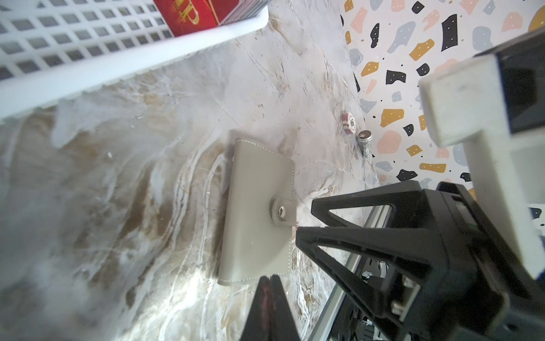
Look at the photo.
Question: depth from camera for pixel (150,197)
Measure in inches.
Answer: About 4.6 inches

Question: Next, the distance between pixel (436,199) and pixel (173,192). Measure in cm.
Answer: About 17.5 centimetres

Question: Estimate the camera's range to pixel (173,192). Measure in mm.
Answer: About 128 millimetres

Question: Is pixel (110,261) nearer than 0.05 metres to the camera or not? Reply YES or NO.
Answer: NO

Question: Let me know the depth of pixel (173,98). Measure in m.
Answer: About 0.134 metres

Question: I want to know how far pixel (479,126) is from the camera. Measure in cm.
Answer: About 7.5 centimetres

